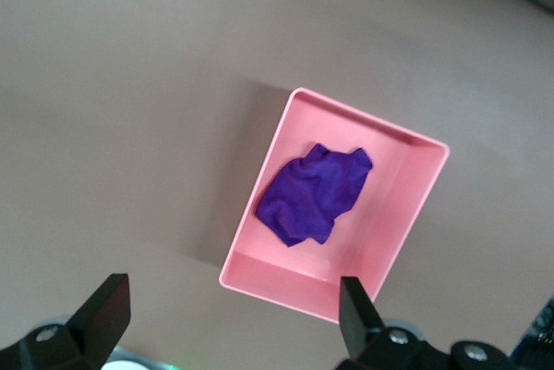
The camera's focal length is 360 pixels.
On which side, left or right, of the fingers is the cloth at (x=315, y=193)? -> Right
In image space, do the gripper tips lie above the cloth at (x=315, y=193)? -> No
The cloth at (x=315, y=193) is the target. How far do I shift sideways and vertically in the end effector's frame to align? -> 10.1 centimetres right; 5.3 centimetres down
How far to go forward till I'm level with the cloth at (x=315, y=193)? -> About 40.9 centimetres
